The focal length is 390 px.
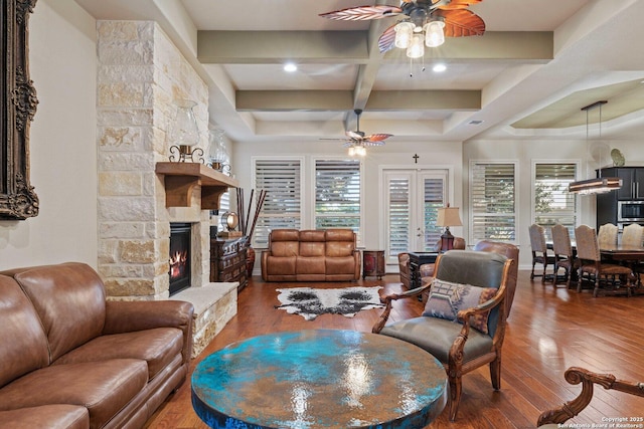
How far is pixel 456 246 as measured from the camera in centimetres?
592

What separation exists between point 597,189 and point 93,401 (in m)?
7.70

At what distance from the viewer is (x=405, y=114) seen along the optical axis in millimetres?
6805

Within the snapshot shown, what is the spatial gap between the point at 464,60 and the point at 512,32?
52cm

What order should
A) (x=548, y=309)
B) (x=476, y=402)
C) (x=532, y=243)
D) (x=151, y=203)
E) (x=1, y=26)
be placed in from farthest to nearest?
(x=532, y=243)
(x=548, y=309)
(x=151, y=203)
(x=476, y=402)
(x=1, y=26)

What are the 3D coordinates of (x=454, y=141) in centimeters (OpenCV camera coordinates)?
(269, -150, 785)

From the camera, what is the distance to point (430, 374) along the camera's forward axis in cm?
160

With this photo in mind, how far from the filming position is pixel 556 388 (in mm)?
2629

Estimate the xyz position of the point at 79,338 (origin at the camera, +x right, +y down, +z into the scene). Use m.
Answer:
(-1.39, 0.71, 2.22)

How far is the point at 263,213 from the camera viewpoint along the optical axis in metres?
7.85

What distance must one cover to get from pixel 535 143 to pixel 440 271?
672 cm

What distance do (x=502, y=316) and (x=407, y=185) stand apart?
558cm

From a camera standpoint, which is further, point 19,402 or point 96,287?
point 96,287

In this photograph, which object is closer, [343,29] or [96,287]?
[96,287]

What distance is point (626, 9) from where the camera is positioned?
2828 mm

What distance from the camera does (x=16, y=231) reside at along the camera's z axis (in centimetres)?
221

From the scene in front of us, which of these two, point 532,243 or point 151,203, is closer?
point 151,203

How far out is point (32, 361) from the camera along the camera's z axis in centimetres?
185

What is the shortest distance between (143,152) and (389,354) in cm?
243

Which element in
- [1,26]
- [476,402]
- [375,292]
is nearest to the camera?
[1,26]

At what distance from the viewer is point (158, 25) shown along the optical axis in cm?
311

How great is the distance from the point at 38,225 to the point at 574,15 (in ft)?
14.7

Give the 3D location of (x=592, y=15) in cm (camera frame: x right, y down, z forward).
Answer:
(223, -164, 318)
